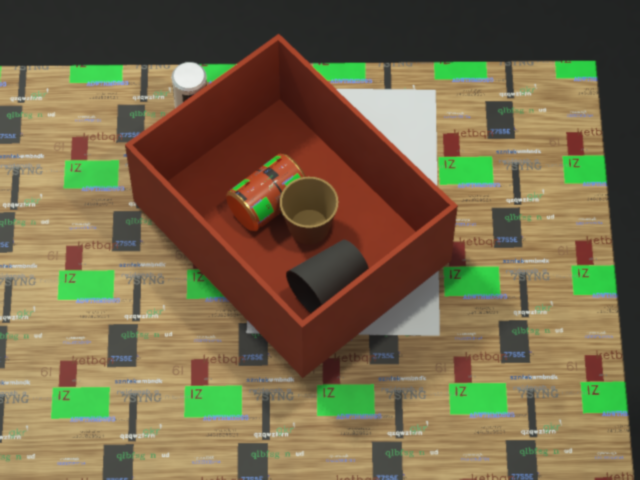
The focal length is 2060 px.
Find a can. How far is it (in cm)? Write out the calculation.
Location: (263, 192)
Opposite edges: (235, 216), (300, 168)
Apparent size = √((300 − 235)² + (216 − 168)²) = 81 px
Real size ≈ 12.4 cm
Distance from the camera = focal length × real size ÷ apparent size = 2060 × 12.4 ÷ 81 = 315.4 cm
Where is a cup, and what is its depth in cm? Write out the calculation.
Location: (309, 208)
Opposite edges: (309, 177), (309, 243)
Apparent size = 243 − 177 = 66 px
Real size ≈ 10.0 cm
Distance from the camera = focal length × real size ÷ apparent size = 2060 × 10.0 ÷ 66 = 312.1 cm
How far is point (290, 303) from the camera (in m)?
3.11
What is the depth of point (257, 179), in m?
3.13
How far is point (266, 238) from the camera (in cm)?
316.3
